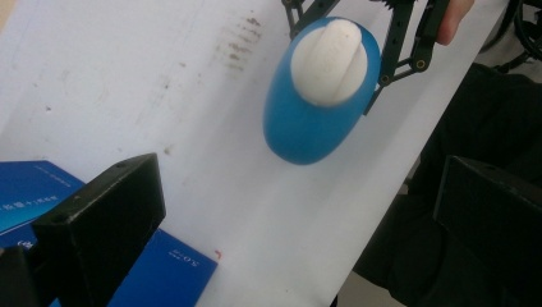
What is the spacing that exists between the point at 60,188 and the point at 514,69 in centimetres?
123.0

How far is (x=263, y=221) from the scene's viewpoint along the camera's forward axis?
12.83 inches

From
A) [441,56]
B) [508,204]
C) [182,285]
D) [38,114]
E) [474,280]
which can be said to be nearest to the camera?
[508,204]

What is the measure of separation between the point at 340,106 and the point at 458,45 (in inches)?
9.96

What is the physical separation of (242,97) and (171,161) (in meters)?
0.112

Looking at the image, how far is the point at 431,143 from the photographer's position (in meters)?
0.489

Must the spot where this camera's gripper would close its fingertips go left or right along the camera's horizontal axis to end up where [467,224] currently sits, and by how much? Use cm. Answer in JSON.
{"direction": "right", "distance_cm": 4.8}

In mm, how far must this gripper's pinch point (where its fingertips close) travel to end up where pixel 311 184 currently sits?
213

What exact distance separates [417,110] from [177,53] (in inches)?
11.18

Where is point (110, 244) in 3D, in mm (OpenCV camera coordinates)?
(-40, 23, 69)

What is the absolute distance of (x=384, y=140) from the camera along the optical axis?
1.036 ft

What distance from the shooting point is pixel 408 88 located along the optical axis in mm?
312

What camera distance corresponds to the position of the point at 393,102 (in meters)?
0.314

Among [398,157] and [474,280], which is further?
[474,280]

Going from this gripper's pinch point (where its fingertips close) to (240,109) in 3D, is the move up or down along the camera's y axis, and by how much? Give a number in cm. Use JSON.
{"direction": "up", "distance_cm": 5.9}

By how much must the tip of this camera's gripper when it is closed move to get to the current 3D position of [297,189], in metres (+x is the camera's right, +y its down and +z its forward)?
(0.020, 0.034, 0.209)

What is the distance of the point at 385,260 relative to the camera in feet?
1.459

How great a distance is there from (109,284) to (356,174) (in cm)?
28.5

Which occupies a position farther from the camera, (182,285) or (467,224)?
(182,285)

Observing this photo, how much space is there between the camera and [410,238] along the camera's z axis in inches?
17.17

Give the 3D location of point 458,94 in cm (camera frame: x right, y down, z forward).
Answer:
(29.9, -9.6, 44.0)

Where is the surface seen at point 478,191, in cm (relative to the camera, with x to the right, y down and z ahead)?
(5.7, 1.0, 7.6)

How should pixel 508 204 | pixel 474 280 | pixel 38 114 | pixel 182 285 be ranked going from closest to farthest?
pixel 508 204, pixel 182 285, pixel 38 114, pixel 474 280

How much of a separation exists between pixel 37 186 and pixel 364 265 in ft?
1.540

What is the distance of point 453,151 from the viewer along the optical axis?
45.3 centimetres

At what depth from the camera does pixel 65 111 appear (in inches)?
13.09

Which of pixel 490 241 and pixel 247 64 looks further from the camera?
pixel 247 64
